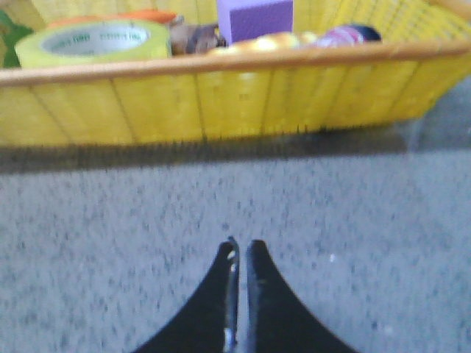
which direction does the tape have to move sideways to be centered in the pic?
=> right
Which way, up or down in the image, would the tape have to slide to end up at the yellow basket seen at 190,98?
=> down
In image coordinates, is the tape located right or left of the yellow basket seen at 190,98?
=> left
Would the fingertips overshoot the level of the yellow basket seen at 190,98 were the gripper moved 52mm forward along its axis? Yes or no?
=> no
